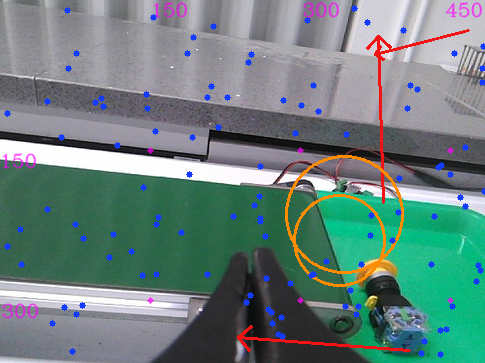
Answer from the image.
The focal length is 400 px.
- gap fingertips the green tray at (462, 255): 420mm
